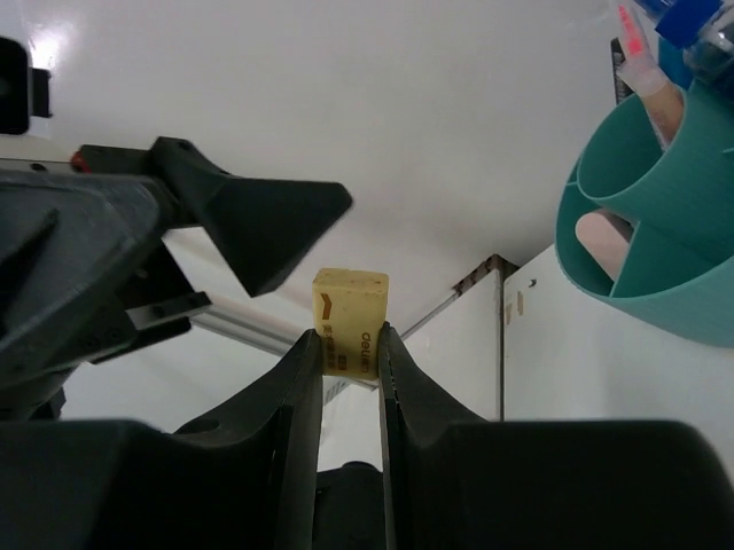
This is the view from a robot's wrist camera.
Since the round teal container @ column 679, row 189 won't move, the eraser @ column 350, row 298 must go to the right in the image to meet it.
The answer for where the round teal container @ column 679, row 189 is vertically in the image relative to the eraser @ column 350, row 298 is up.
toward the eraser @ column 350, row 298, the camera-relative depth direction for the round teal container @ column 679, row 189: closer
